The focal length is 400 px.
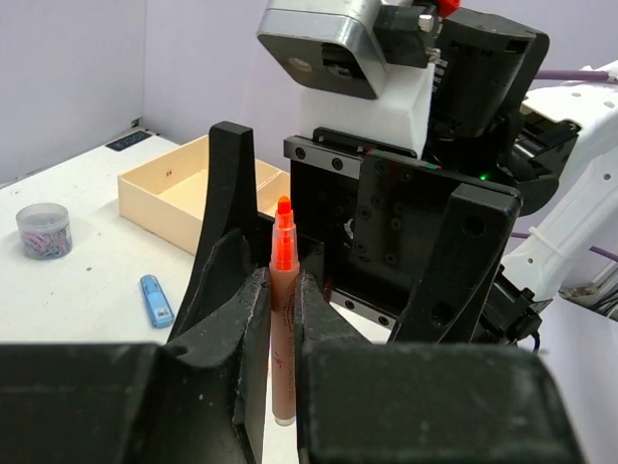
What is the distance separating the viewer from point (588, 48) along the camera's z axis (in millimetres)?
602

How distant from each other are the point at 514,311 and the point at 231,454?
500 mm

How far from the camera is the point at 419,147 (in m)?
0.169

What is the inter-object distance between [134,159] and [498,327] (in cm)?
68.4

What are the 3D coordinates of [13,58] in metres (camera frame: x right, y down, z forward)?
(-0.438, -0.256, 0.569)

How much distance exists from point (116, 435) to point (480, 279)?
0.128 meters

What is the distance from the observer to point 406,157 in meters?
0.160

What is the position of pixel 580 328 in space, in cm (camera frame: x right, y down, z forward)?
(48.8, 17.4, 71.2)

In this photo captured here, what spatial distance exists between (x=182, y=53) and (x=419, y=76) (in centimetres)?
77.9

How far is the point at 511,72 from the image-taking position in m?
0.196

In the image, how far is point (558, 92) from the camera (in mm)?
298

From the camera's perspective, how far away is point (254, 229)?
8.21 inches

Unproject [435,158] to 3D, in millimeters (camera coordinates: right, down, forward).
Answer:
(72, -42, 225)

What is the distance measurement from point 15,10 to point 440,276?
2.286 ft

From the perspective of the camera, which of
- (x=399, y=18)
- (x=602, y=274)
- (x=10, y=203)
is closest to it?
(x=399, y=18)

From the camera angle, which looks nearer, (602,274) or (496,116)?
(496,116)

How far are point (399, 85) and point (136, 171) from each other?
54.6 centimetres

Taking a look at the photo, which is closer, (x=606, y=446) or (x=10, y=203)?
(x=606, y=446)

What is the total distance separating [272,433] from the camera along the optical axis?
41.4 centimetres

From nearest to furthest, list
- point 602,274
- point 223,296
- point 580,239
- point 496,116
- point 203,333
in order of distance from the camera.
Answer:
point 203,333, point 223,296, point 496,116, point 580,239, point 602,274

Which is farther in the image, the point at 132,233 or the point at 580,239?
the point at 132,233

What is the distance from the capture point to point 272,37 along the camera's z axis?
142 millimetres

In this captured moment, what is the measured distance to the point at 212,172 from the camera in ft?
0.618
